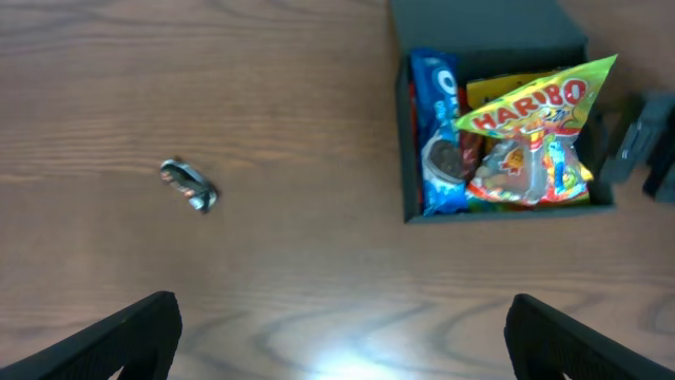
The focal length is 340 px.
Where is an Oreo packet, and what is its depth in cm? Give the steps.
Position in the image: (432, 63)
Edges: (432, 49), (446, 212)
Apparent size = √((446 - 432)² + (212 - 49)²) = 164 px
Physical size ≈ 17.2 cm
Depth = focal length × physical size / apparent size = 340 × 17.2 / 164 = 35.7 cm
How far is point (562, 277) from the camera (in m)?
0.40
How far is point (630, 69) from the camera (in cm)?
43.6
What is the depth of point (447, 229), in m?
0.41
